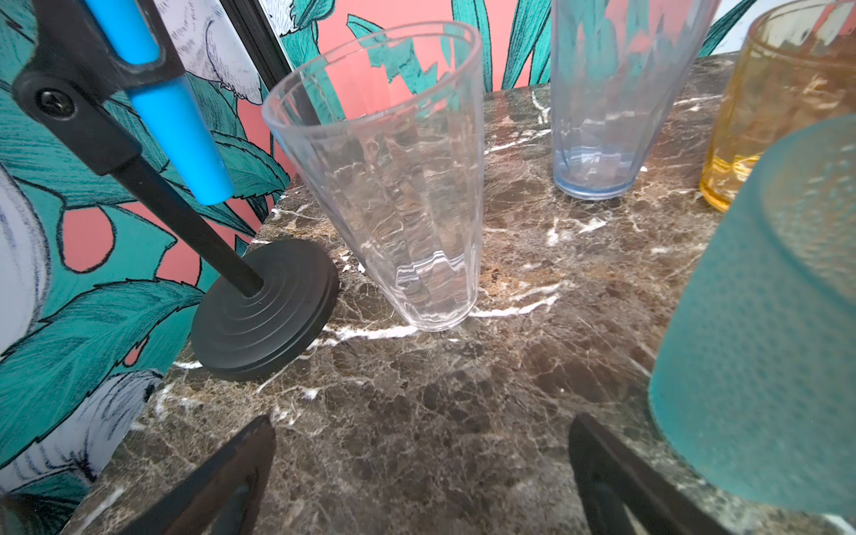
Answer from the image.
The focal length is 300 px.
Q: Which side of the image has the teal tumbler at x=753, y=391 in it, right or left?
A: right
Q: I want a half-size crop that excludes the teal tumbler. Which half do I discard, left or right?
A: right
